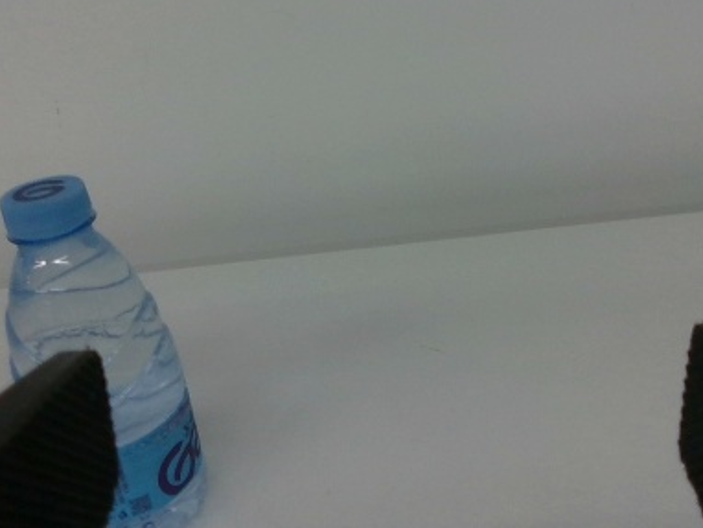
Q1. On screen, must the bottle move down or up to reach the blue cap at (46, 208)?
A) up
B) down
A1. A

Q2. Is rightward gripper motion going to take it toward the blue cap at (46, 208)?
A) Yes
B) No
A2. B

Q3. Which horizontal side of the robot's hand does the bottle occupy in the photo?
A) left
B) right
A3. A

